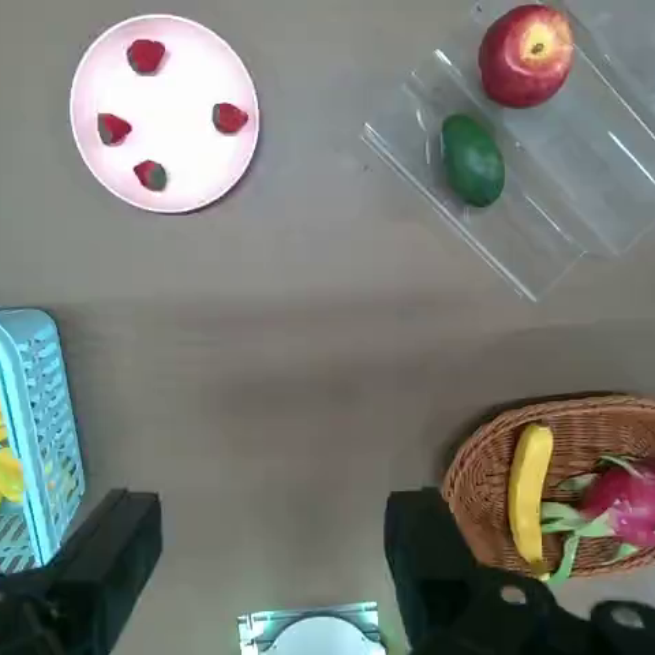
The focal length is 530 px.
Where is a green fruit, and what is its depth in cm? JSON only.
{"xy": [471, 158], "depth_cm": 52.5}
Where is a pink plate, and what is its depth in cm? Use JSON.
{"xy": [164, 112], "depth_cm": 57.0}
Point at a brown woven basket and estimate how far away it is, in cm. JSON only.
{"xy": [579, 438], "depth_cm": 67.8}
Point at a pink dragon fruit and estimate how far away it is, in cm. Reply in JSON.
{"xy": [637, 498], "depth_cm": 61.7}
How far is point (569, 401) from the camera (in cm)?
61.9
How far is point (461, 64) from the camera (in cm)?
58.1
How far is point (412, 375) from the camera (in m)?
0.665
